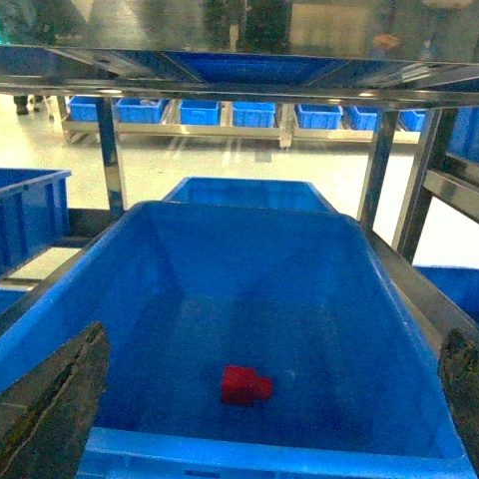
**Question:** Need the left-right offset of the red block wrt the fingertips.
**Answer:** Left: 0.1 cm.

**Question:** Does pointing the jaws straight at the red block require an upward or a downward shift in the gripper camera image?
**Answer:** Down.

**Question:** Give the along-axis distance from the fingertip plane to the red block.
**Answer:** 24.3 cm.

